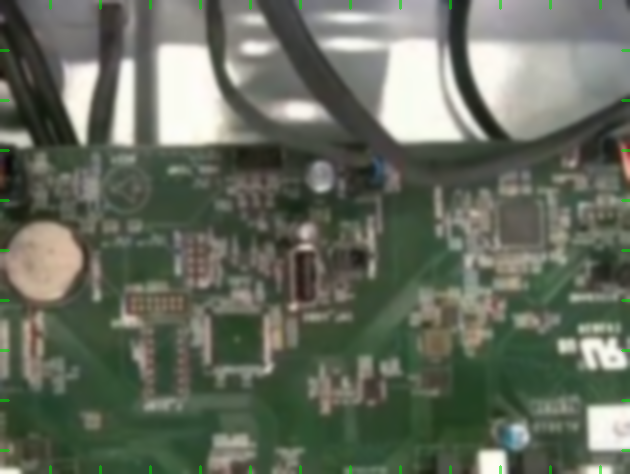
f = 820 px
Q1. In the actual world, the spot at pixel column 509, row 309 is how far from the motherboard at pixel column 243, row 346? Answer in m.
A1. Approximately 0.069 m.

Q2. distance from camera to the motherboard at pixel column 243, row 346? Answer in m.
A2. The depth is 0.209 m.

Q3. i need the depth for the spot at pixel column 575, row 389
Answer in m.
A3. 0.217 m.

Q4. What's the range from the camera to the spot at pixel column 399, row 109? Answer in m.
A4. Estimated at 0.235 m.

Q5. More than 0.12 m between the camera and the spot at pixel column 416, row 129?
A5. Yes

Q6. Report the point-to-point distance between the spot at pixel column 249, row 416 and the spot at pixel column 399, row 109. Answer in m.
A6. It's about 0.095 m.

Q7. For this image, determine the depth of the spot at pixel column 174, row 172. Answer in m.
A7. That's 0.212 m.

